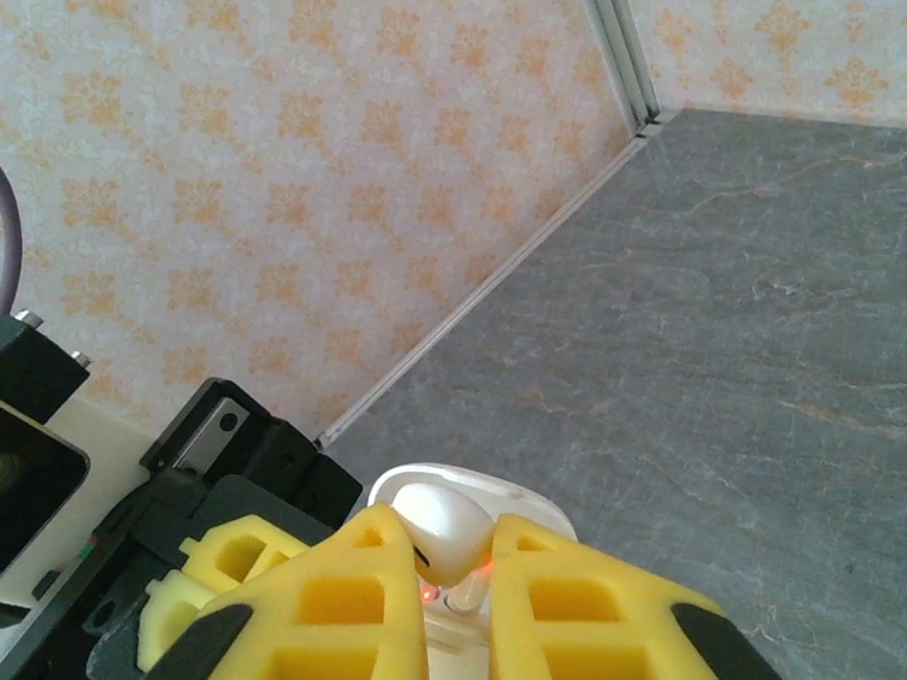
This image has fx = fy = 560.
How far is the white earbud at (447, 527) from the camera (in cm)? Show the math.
Actual size ≈ 1.4 cm
Endpoints: (431, 485), (467, 575)
Apparent size = √((467 - 431)² + (575 - 485)²) = 97 px
Depth = focal length · actual size / apparent size = 560 · 1.4 / 97 = 8.1 cm
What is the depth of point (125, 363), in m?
0.605
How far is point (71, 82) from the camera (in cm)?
48.9
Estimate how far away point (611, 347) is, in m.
0.545
